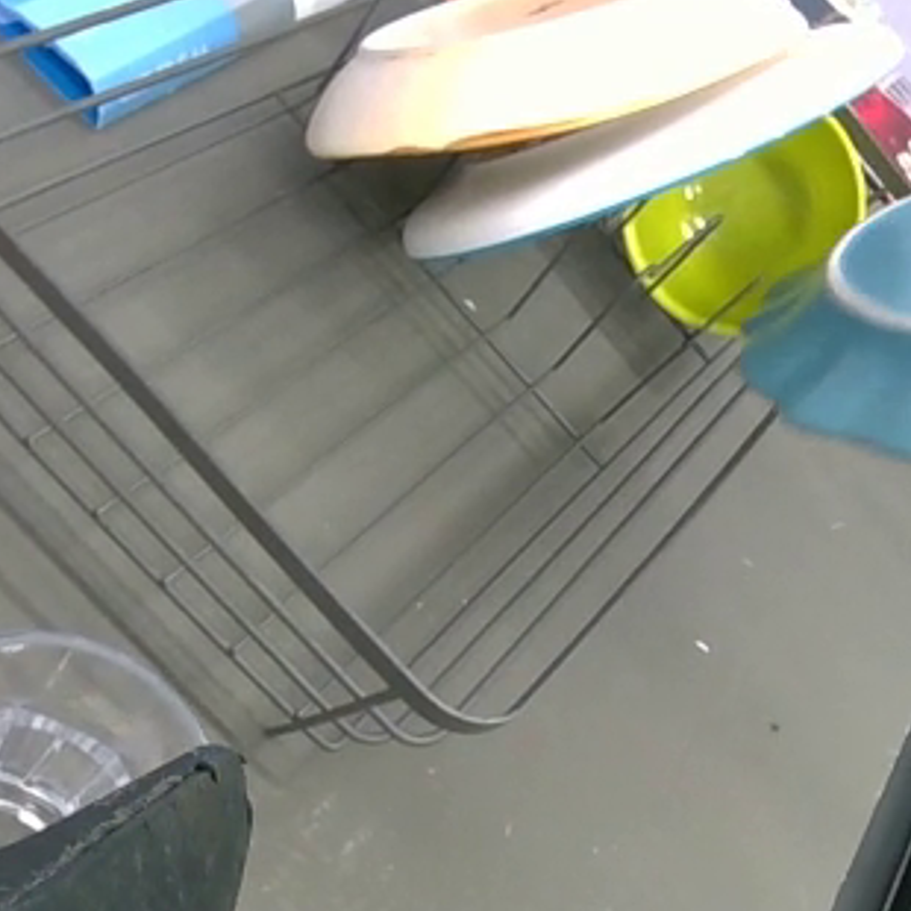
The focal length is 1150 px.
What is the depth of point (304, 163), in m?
0.494
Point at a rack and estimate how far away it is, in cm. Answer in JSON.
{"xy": [354, 477], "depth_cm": 44.8}
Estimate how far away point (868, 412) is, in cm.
32.9
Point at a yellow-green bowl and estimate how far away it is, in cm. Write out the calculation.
Pixel: (783, 198)
Opposite edges: (647, 285), (866, 185)
Size in pixels = √((866 - 647)² + (285 - 185)²) = 241 px
Physical size ≈ 10.9 cm
Depth = focal length × physical size / size in pixels = 1150 × 10.9 / 241 = 52.0 cm
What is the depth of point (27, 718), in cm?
30.1
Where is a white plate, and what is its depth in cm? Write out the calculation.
Pixel: (556, 183)
Opposite edges: (404, 233), (901, 52)
Size in pixels = √((901 - 404)² + (233 - 52)²) = 529 px
Physical size ≈ 19.3 cm
Depth = focal length × physical size / size in pixels = 1150 × 19.3 / 529 = 42.0 cm
